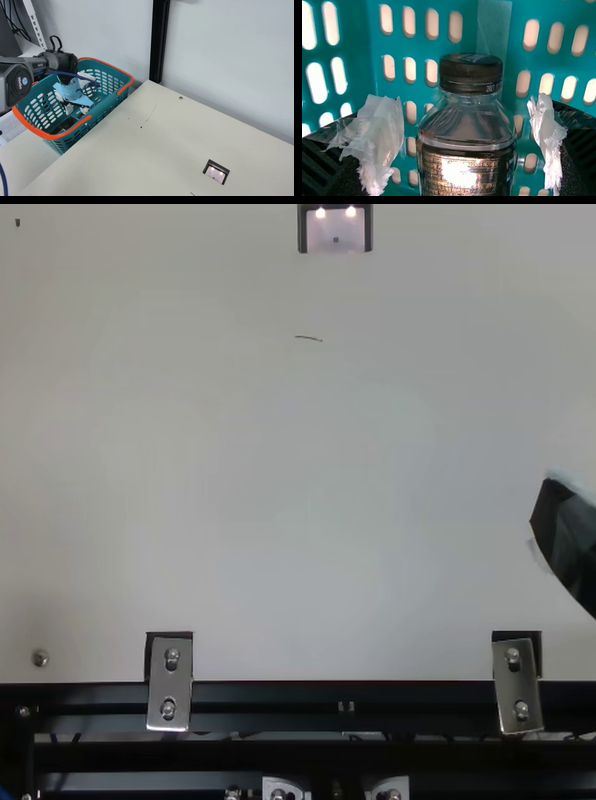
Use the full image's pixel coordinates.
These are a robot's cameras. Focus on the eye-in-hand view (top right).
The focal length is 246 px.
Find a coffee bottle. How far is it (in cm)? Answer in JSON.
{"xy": [466, 193], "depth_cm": 15.2}
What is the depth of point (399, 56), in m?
0.197
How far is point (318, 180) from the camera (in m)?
0.079
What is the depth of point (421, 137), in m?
0.151
